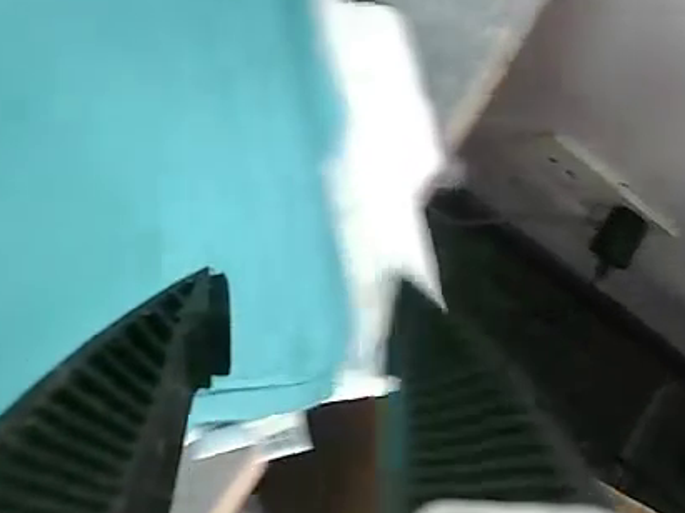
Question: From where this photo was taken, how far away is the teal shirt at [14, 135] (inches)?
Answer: about 7.7 inches

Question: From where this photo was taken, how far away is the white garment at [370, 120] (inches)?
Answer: about 8.7 inches

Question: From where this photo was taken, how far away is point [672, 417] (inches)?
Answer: about 42.6 inches

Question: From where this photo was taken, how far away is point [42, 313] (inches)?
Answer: about 8.0 inches

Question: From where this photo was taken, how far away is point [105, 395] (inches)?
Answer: about 3.9 inches

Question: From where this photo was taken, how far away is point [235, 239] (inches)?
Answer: about 8.3 inches

